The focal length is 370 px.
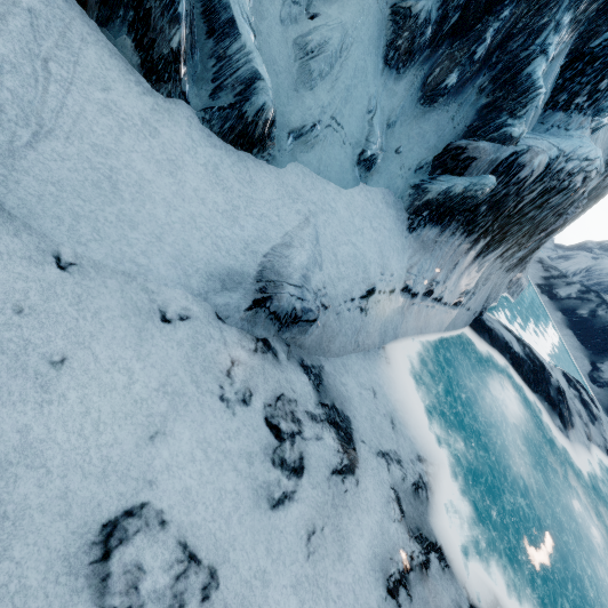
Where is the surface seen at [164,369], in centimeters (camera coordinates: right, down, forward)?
(-166, 80, 441)

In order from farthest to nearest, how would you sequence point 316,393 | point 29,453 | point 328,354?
point 328,354 > point 316,393 > point 29,453

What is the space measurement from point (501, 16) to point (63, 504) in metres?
10.8

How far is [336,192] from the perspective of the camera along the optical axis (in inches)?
310

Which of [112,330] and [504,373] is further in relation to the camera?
[504,373]

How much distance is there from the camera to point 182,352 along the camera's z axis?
4.66 meters

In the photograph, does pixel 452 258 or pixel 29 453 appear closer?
pixel 29 453

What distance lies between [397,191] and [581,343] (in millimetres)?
29325

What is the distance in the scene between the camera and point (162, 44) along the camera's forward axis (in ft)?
17.1

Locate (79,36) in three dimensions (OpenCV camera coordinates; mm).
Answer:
(-2839, -3386, 5034)

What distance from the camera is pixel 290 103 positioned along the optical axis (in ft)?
23.3

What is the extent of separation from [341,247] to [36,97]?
508 cm

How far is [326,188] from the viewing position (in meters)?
7.68

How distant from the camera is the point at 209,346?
495cm

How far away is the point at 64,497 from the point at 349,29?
28.1ft

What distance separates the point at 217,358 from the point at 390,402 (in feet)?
14.7

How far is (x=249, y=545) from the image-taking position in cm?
395

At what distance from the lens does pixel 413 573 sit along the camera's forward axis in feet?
17.8

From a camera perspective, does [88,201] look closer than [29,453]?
No

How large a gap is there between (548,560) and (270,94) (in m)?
13.3

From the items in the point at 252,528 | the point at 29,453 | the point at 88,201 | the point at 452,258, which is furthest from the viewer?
the point at 452,258

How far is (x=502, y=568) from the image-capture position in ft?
25.6

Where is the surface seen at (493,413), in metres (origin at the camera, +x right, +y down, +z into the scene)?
(6.63, 3.84, 12.25)
